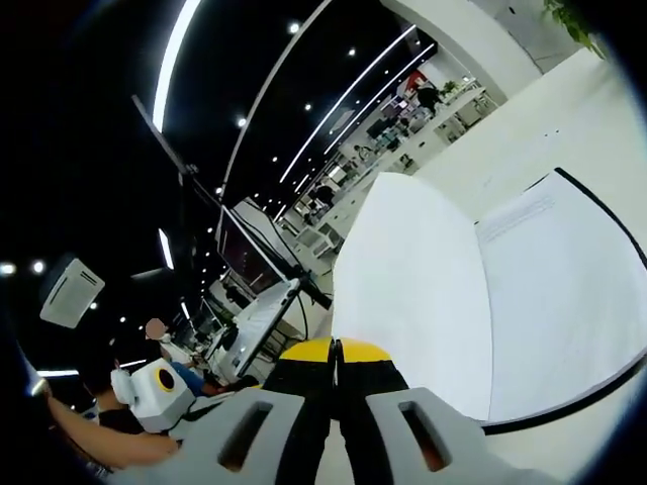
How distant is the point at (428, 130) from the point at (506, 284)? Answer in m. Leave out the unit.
2.399

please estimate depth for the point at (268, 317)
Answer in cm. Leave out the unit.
45.3

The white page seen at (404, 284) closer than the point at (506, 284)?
yes

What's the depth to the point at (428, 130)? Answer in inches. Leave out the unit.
77.0

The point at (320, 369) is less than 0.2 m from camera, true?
yes

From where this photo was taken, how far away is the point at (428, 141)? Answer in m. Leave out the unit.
1.864

